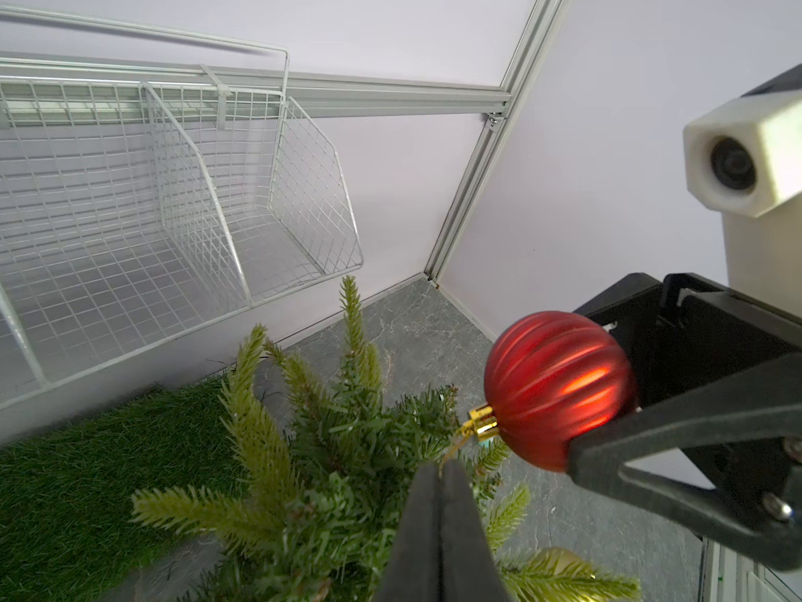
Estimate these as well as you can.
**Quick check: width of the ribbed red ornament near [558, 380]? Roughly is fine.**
About 5 centimeters

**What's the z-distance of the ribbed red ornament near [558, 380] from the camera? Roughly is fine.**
About 12 centimeters

